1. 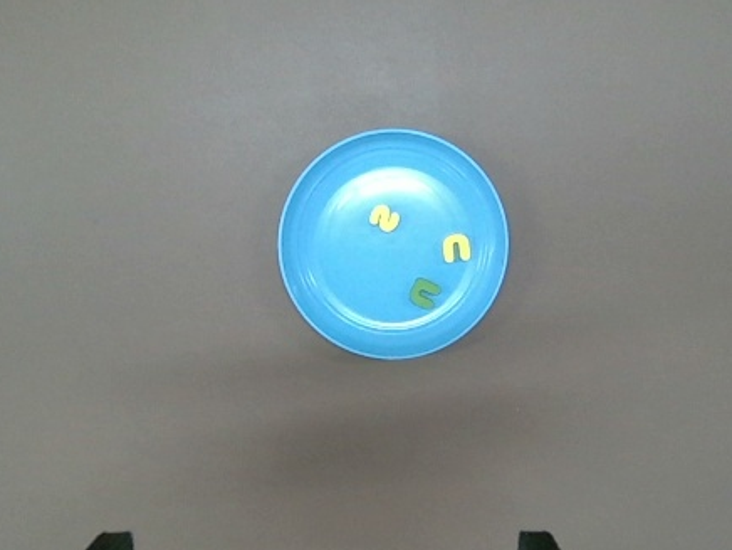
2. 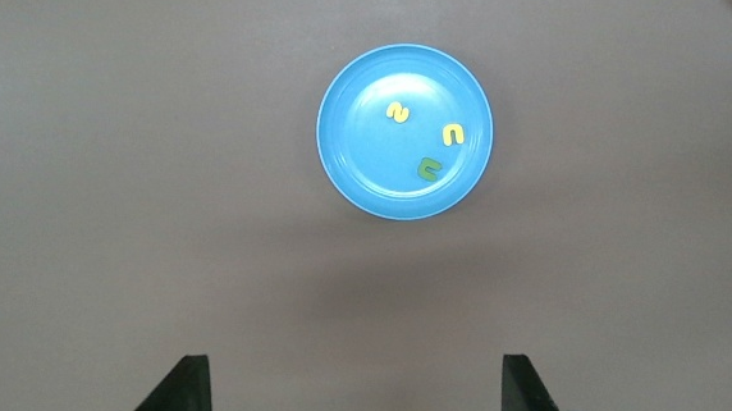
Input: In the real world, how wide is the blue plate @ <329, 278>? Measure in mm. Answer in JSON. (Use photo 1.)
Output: {"estimate_mm": 198}
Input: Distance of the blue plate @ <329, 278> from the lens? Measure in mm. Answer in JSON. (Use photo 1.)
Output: {"estimate_mm": 578}
